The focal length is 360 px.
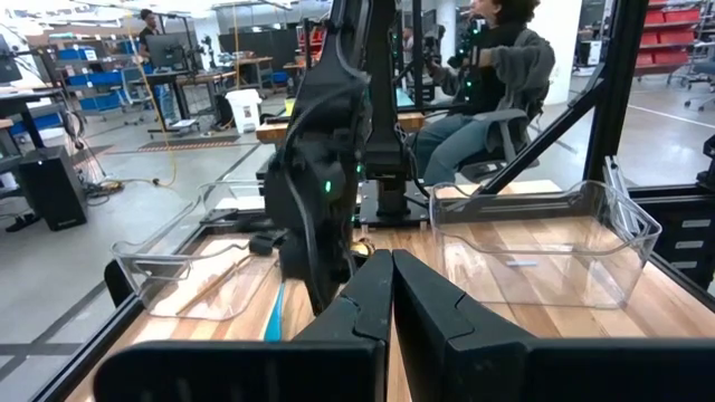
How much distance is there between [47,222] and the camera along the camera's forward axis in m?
2.931

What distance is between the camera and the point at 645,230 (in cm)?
44.2

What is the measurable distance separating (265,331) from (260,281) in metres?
0.110

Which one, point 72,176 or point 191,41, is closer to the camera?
point 72,176

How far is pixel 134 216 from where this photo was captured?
3039 millimetres

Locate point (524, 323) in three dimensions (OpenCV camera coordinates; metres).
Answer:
(0.195, 0.142, 0.426)

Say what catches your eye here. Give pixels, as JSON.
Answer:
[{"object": "seated person", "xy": [492, 78]}]

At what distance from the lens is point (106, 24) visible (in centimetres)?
450.6

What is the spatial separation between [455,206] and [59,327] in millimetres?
2147

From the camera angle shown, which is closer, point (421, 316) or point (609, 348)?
point (609, 348)

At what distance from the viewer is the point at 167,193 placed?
3.440 metres

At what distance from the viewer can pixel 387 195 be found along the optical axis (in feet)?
2.204

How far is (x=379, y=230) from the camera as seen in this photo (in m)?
0.663

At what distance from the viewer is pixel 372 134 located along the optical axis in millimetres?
614

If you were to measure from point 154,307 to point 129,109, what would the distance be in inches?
235.56

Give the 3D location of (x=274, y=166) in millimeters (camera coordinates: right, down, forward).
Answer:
(-77, -33, 324)

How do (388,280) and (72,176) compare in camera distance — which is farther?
(72,176)

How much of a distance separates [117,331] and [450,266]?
46.4cm
